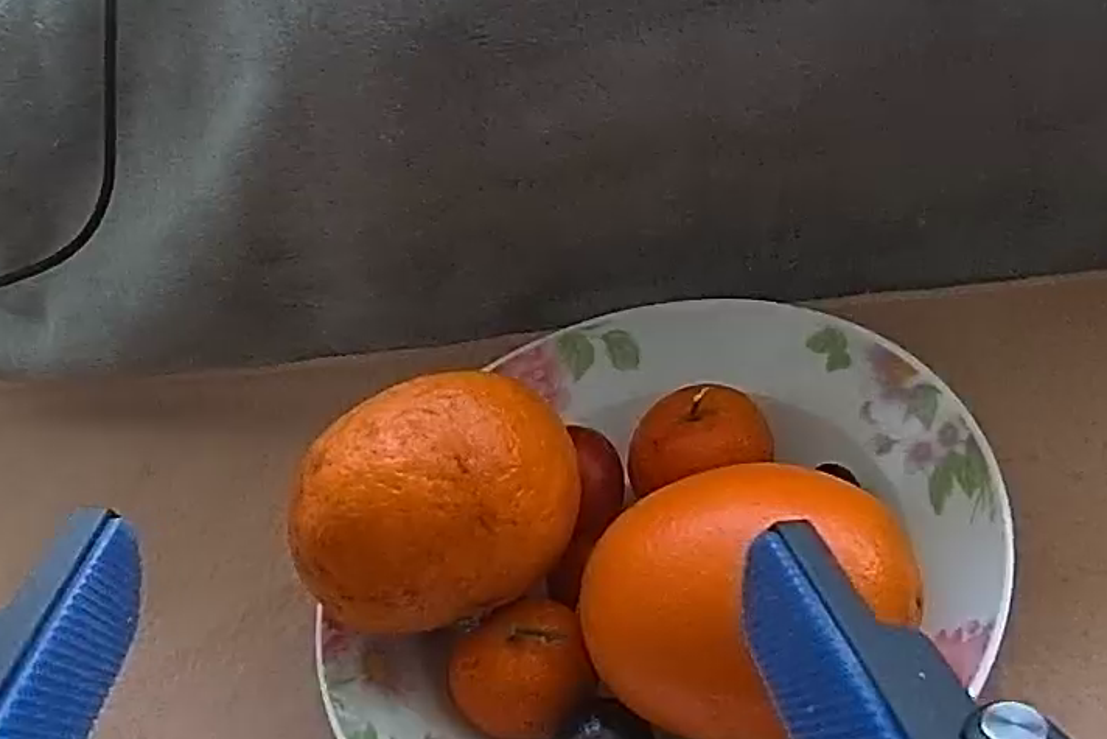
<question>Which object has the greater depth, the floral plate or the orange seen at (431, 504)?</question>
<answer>floral plate</answer>
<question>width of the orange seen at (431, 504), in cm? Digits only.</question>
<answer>7</answer>
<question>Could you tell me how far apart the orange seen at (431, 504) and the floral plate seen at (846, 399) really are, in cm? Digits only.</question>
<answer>13</answer>
